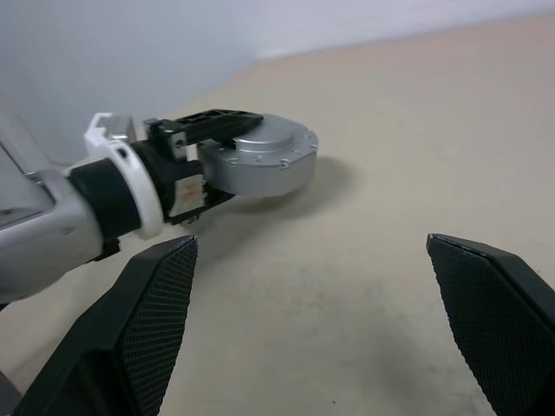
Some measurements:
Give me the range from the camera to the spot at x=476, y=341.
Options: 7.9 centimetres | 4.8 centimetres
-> 7.9 centimetres
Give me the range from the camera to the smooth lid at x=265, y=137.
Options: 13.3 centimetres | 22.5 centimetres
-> 22.5 centimetres
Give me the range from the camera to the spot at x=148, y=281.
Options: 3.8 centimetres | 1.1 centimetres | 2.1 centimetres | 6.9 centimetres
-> 6.9 centimetres
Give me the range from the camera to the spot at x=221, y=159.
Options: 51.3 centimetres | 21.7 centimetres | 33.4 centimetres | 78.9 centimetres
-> 21.7 centimetres
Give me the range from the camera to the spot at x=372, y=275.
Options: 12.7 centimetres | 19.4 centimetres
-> 19.4 centimetres
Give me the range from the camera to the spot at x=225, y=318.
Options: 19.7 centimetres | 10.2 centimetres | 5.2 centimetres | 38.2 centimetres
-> 19.7 centimetres
